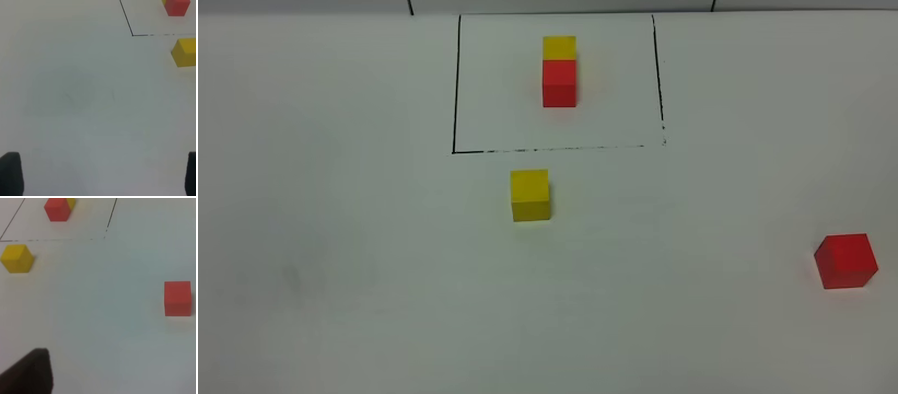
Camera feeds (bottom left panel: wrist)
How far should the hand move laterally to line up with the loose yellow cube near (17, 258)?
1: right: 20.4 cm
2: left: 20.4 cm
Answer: 2
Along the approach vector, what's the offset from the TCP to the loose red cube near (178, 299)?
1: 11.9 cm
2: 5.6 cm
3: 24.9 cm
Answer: 3
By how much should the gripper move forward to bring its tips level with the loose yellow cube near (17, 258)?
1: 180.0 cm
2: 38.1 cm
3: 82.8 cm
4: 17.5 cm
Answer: 2
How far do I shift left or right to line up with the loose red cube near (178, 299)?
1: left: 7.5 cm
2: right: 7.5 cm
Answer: 2
